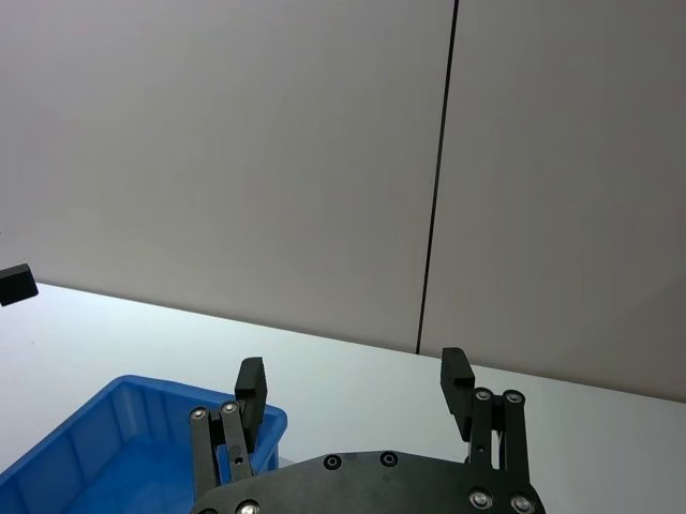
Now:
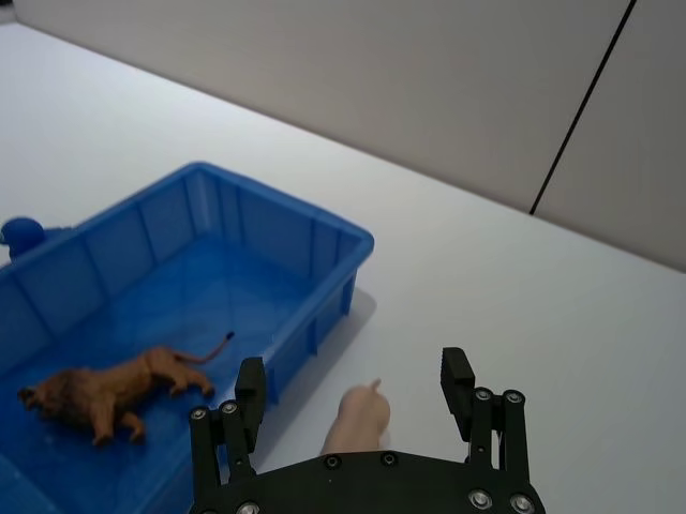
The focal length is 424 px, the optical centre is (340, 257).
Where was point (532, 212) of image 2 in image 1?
[417, 351]
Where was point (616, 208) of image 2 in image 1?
[475, 336]
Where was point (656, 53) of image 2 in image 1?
[458, 230]
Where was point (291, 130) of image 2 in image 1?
[201, 318]
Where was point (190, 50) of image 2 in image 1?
[100, 264]
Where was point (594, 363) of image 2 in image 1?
hidden
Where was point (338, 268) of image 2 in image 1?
[260, 448]
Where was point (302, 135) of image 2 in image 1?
[213, 321]
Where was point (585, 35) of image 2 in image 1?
[411, 223]
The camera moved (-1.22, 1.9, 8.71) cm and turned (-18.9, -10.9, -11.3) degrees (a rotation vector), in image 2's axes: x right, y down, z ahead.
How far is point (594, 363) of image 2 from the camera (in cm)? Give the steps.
Same point in image 1: hidden, so can't triangulate
Estimated depth ≈ 33.1 cm
